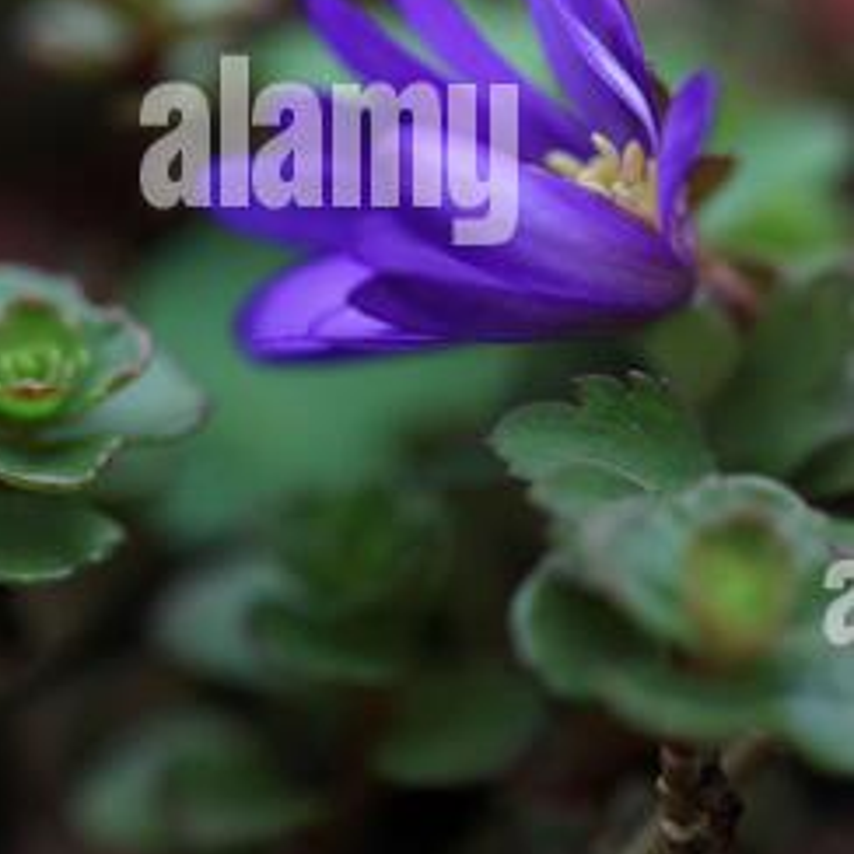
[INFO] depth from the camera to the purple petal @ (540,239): 26.1 cm
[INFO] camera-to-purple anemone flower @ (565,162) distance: 27.9 cm
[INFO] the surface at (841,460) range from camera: 28.0 cm
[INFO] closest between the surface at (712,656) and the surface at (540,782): the surface at (712,656)
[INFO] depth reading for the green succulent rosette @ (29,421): 26.7 cm
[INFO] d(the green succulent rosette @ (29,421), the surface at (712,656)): 5.8 cm
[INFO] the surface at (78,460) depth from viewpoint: 26.6 cm
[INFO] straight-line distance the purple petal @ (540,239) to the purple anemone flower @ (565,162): 2.0 cm
